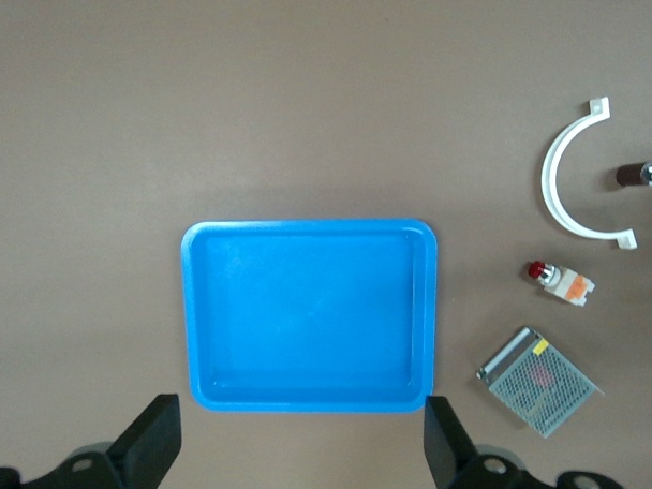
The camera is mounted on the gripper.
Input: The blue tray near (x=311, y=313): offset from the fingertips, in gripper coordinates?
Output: left: 1.4 centimeters, down: 4.6 centimeters, forward: 41.5 centimeters
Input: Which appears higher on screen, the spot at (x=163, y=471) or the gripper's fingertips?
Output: the gripper's fingertips
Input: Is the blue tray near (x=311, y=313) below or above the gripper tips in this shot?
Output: above
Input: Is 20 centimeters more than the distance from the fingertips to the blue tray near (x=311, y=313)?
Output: no
